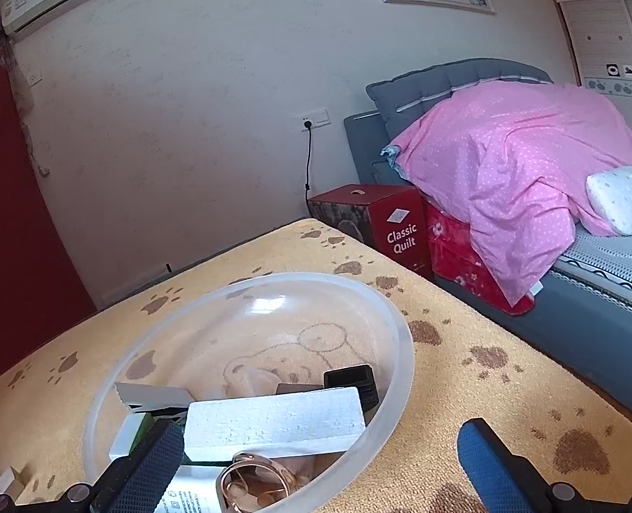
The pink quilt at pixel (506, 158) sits 918 mm from the camera.
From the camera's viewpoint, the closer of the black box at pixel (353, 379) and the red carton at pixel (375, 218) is the black box.
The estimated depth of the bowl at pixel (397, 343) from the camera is 170 mm.
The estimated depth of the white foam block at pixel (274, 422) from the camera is 144 mm.
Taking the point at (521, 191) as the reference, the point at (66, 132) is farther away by 343 mm.
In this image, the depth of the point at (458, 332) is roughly 211 mm.
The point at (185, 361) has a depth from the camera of 266 mm.
